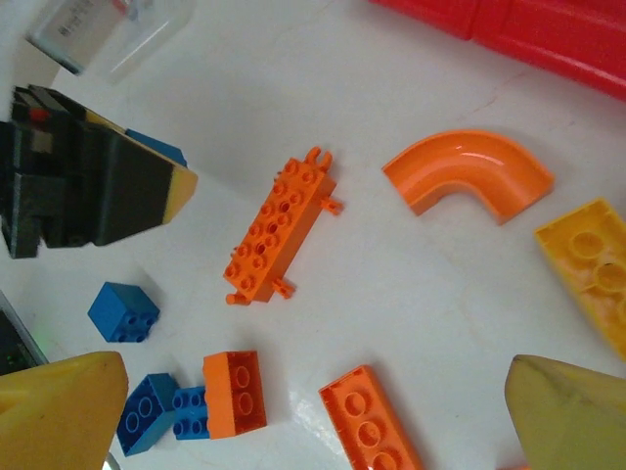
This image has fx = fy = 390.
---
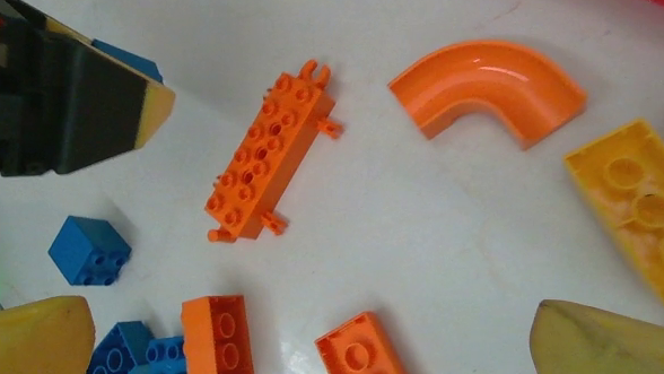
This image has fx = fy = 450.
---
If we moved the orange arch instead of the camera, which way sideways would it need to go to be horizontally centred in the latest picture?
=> left
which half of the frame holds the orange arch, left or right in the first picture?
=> right
